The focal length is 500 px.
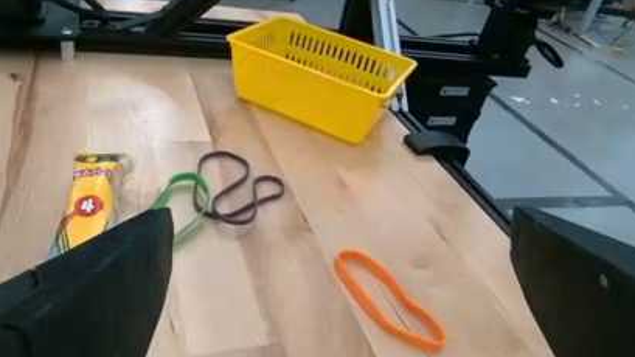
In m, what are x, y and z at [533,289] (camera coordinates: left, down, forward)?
(-0.042, 0.022, 0.101)

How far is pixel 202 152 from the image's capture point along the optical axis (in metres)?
0.38

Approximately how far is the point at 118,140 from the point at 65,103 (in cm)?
6.8

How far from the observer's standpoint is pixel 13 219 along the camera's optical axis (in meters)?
0.28

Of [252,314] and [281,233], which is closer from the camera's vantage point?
[252,314]

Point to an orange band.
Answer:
(390,300)

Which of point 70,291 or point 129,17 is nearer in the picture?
point 70,291

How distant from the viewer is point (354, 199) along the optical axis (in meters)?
0.37

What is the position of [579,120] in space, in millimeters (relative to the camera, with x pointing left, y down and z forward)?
(-1530, -342, 2957)

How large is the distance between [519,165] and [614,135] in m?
0.97

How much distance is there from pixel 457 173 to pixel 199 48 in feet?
0.95

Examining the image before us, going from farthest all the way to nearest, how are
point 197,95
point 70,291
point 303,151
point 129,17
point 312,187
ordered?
point 129,17
point 197,95
point 303,151
point 312,187
point 70,291

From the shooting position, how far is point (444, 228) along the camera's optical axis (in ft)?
1.20

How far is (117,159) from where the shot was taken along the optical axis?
30.5cm

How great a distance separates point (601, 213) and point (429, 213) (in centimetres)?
205.0

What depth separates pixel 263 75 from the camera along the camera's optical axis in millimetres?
435

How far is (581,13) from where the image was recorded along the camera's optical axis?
4.89m

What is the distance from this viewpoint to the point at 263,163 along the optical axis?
38.3 centimetres
